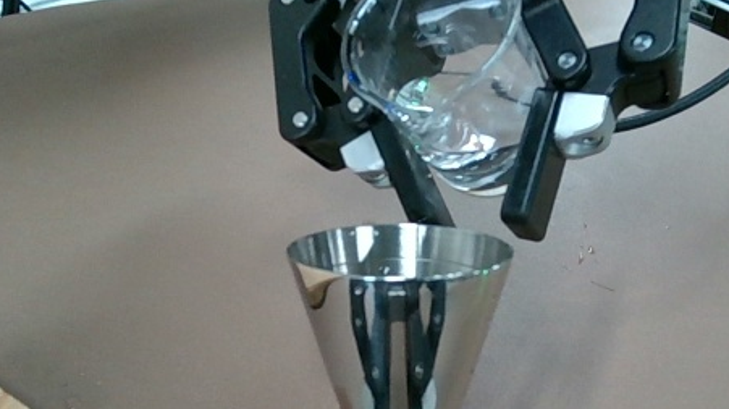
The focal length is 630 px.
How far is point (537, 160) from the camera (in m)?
0.18
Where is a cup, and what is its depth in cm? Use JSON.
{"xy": [438, 46], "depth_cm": 18.4}
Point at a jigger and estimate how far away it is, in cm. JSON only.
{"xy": [398, 296], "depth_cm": 11.1}
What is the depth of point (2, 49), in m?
0.41
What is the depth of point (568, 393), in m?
0.32
